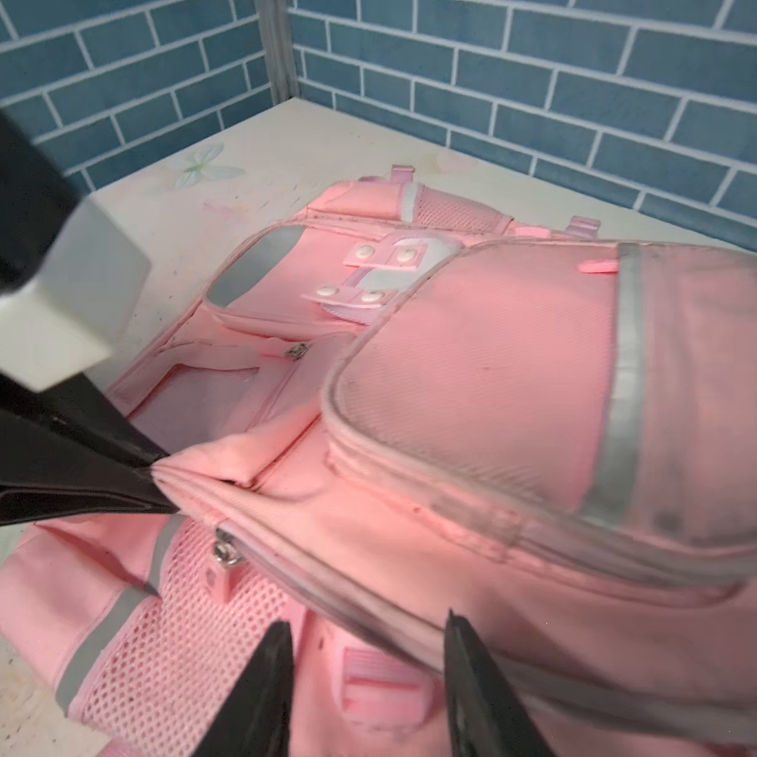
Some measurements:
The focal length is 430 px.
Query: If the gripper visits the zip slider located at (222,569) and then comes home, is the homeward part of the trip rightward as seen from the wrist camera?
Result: Yes
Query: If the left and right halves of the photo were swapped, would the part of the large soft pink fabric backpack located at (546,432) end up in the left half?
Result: Yes
